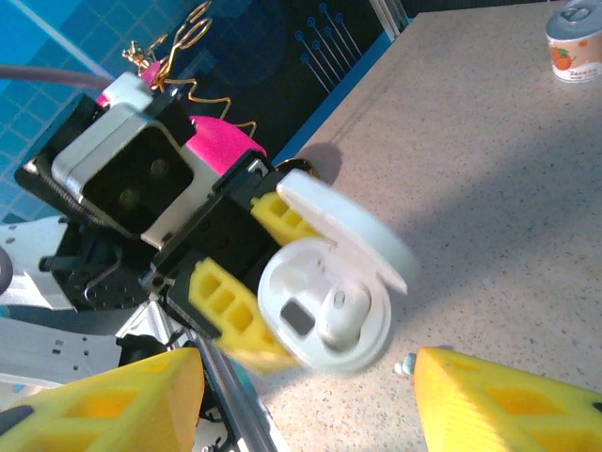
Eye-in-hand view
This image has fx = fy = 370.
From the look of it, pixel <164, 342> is 664 millimeters from the camera.
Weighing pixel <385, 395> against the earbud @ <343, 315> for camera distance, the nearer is the earbud @ <343, 315>.
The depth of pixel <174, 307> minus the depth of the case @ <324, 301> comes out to 37 millimeters.
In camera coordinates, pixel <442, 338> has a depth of 376 millimeters.
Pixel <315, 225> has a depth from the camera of 142 millimeters.
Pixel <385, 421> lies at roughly 366 millimeters from the camera.
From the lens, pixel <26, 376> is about 352 millimeters away.
